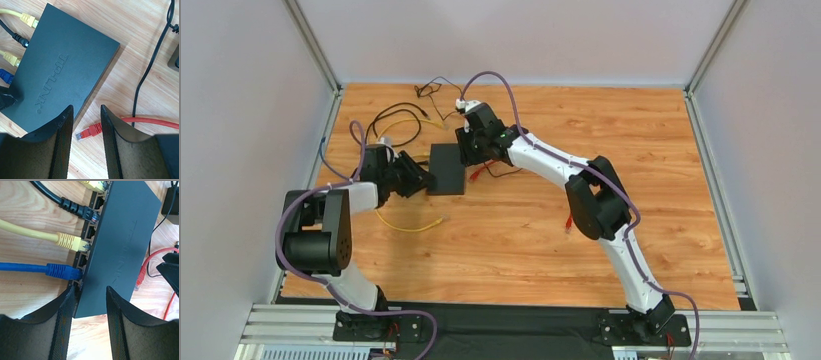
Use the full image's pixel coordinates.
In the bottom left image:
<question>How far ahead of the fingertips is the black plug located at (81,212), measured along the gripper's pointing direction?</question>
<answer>Measured along the approach axis, the fingertips are short of the black plug located at (81,212) by 4.1 cm.</answer>
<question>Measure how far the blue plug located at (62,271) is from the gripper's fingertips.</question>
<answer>The Euclidean distance from the gripper fingertips to the blue plug located at (62,271) is 3.6 cm.</answer>
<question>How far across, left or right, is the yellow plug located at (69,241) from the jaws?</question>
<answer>To line the gripper up with the yellow plug located at (69,241), it needs to move 1.8 cm to the left.</answer>
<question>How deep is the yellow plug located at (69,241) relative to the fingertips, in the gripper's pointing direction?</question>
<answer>The forward distance from the fingertips along the gripper's axis to the yellow plug located at (69,241) is 2.0 cm.</answer>
